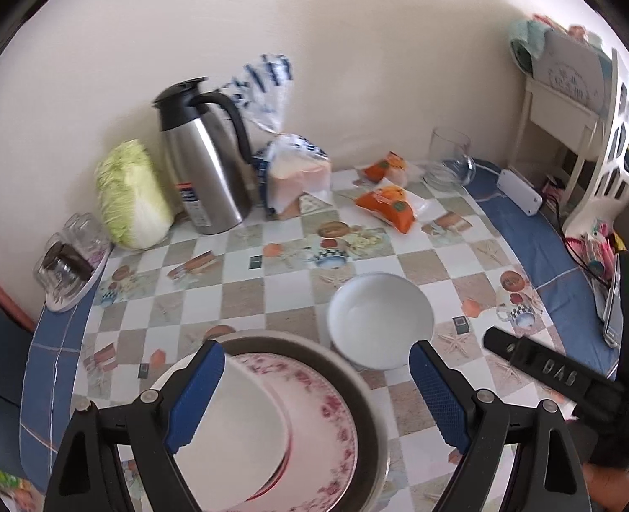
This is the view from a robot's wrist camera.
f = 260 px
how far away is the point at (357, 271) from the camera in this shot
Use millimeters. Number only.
365
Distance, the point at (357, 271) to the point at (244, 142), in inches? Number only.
10.1
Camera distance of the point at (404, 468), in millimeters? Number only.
188
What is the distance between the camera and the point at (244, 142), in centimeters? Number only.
35.2
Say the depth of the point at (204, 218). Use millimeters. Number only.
429
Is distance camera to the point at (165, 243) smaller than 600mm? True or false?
true
